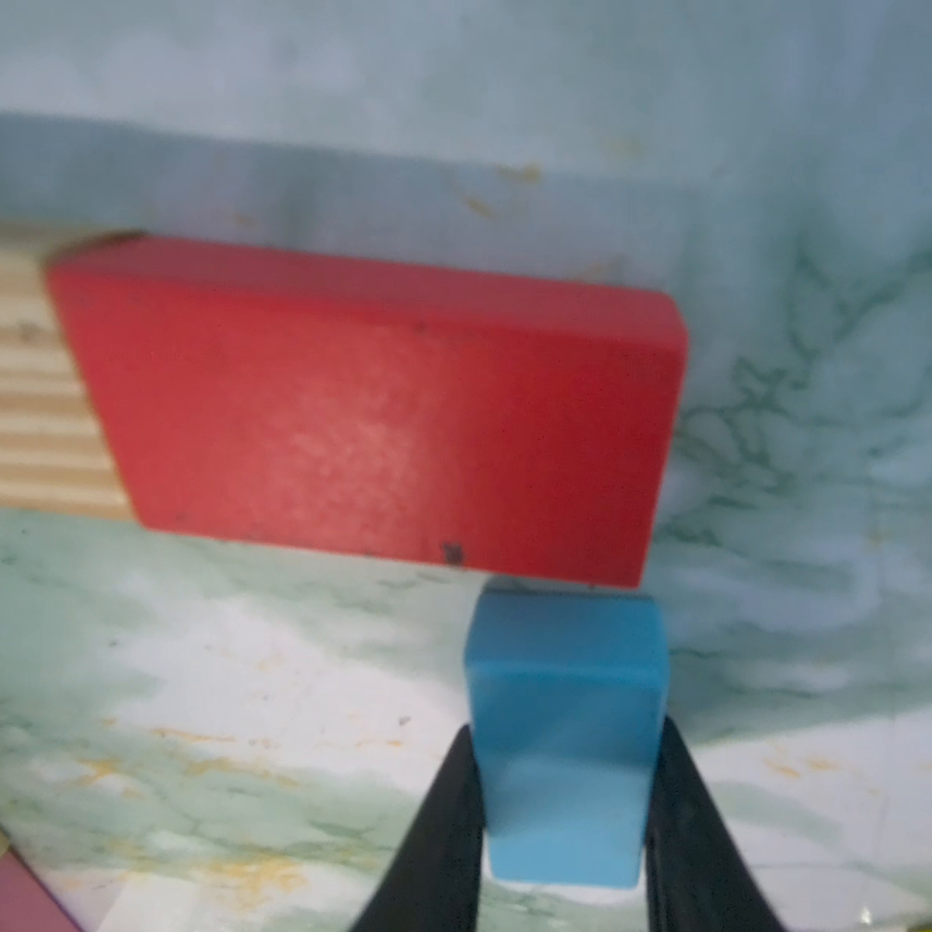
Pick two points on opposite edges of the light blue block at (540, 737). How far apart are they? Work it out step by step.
Real size ≈ 2.8 cm
Opposite edges: (472, 735), (658, 743)
Size in pixels = √((658 - 472)² + (743 - 735)²) = 186 px
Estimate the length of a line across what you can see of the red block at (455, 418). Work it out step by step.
Real size ≈ 6.1 cm
Opposite edges: (84, 378), (668, 442)
Size in pixels = √((668 - 84)² + (442 - 378)²) = 587 px
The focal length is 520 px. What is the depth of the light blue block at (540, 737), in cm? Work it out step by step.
Distance from the camera = focal length × real size / size in pixels = 520 × 2.8 / 186 = 7.8 cm
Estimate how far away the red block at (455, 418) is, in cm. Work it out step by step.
Distance from the camera = focal length × real size / size in pixels = 520 × 6.1 / 587 = 5.4 cm
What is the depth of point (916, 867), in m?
0.11
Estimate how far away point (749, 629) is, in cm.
8.3
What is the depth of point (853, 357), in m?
0.06
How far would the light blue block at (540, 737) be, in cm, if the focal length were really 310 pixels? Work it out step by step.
Distance from the camera = focal length × real size / size in pixels = 310 × 2.8 / 186 = 4.7 cm
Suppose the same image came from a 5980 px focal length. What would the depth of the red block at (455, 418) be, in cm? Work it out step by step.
Distance from the camera = focal length × real size / size in pixels = 5980 × 6.1 / 587 = 62.1 cm
